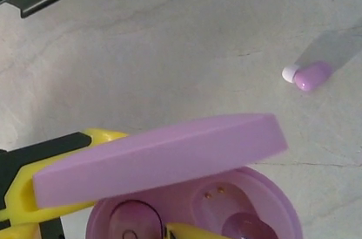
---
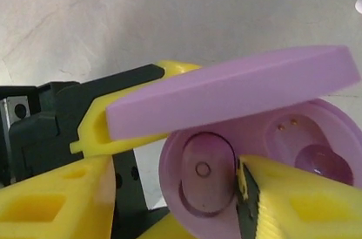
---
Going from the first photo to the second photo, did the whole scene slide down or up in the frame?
up
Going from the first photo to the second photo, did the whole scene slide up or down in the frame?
up
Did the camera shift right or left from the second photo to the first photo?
right
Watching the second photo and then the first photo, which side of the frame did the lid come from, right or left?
right
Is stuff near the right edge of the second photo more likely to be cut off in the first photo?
no
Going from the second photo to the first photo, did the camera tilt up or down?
up
